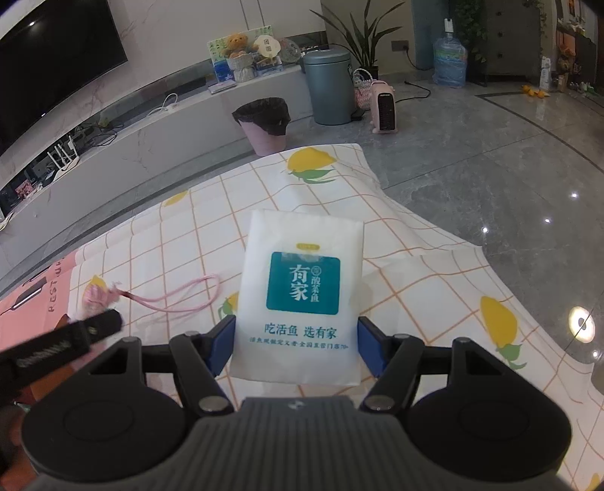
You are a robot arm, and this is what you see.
Prompt: Claim one says the white tissue pack at <301, 277> is the smaller object; claim two says the grey bin at <328, 70> is the smaller object. Which is right, claim one or claim two?
A. claim two B. claim one
Response: B

Prompt: If you moved each item into the custom-cut foam slot meant for the other, which would refuse to go in, the white tissue pack at <301, 277> or the grey bin at <328, 70>?
A. the grey bin B. the white tissue pack
Response: A

